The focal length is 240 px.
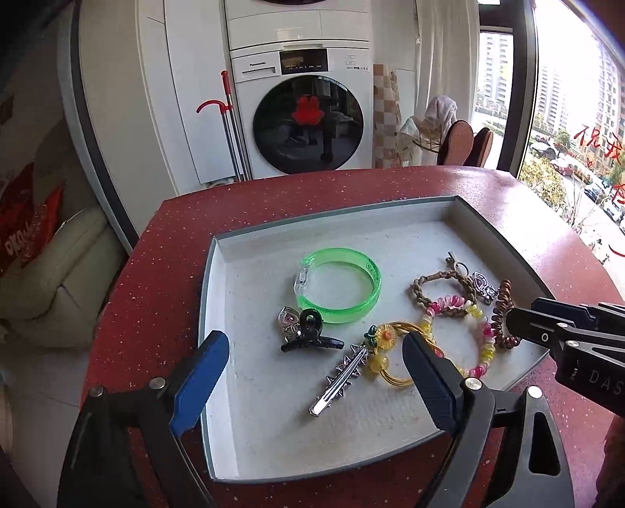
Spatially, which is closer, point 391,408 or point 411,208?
point 391,408

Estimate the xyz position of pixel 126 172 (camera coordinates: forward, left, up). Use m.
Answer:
(0.624, 0.682, 0.343)

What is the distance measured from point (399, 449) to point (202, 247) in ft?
0.923

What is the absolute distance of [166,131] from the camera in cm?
64.2

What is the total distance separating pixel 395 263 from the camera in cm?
22.3

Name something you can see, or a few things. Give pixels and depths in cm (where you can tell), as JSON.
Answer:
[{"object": "tray", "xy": [218, 250], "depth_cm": 22.3}, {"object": "yellow sunflower hair tie", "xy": [384, 352]}, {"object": "small heart charm", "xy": [287, 317], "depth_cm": 18.5}, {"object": "green bangle", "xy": [337, 285]}]

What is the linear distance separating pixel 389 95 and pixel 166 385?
4.228ft

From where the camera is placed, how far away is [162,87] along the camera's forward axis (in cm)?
56.5

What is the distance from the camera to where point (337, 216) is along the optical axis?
0.240 metres

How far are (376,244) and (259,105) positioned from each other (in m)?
0.918

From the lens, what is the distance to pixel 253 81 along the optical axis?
737 mm

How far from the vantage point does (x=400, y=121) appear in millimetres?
1009

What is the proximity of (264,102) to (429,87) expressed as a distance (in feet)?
2.445

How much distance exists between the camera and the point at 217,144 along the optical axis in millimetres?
917

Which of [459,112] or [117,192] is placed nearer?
[117,192]

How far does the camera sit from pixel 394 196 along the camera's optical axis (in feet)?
1.056

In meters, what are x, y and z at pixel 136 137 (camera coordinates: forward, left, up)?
(0.554, 0.600, 0.435)

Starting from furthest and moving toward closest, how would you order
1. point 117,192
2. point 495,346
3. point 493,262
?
point 117,192 → point 493,262 → point 495,346
